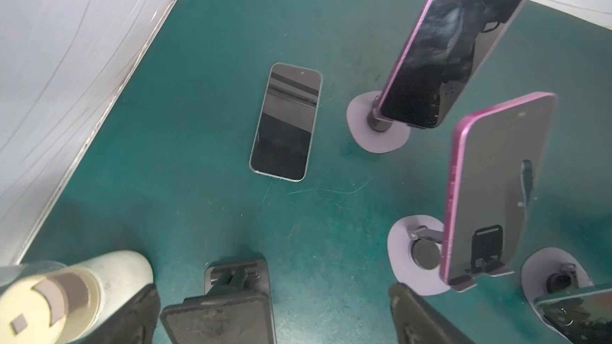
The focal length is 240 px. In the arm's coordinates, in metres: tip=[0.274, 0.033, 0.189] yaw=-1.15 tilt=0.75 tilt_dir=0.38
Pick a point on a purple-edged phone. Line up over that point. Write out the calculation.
Purple-edged phone: at (500, 142)
Going straight down, the gripper lands at: (265, 260)
Error right in the image ≈ 0.154 m
Error up in the image ≈ 0.078 m
Image right, in the arm's axes = (cos(yaw), sin(yaw)) = (cos(-1.15), sin(-1.15)) = (0.408, -0.913)
Image up, in the arm's axes = (-sin(yaw), cos(yaw)) = (0.913, 0.408)
Move = error right × image right + error up × image up = 0.154 × (0.408, -0.913) + 0.078 × (0.913, 0.408) = (0.134, -0.109) m
New position = tip + move = (0.274, 0.033) + (0.134, -0.109) = (0.408, -0.076) m
Distance to move = √(0.134² + (-0.109)²) = 0.173 m
Lined up already (within 0.02 m)? 0.173 ≥ 0.02, so no
